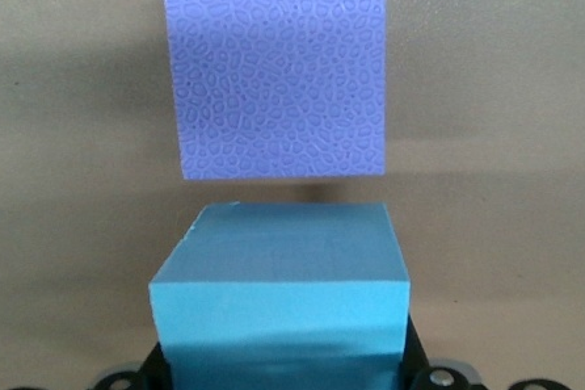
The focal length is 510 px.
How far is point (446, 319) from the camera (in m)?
0.231
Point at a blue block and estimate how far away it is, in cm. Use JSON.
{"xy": [281, 306], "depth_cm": 11.7}
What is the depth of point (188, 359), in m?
0.122
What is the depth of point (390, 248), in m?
0.134
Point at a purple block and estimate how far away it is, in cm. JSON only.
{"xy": [278, 71], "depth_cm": 13.6}
